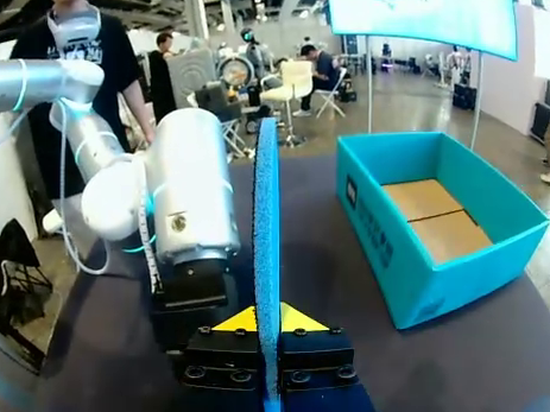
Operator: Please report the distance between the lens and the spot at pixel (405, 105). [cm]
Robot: 399.9 cm
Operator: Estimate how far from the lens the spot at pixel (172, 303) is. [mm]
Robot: 209 mm
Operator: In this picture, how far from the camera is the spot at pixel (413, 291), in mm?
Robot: 254 mm
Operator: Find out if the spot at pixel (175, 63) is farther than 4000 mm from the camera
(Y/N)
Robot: N
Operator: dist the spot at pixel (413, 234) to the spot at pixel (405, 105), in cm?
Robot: 480.9 cm
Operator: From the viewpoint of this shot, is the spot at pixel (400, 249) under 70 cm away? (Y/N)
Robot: Y
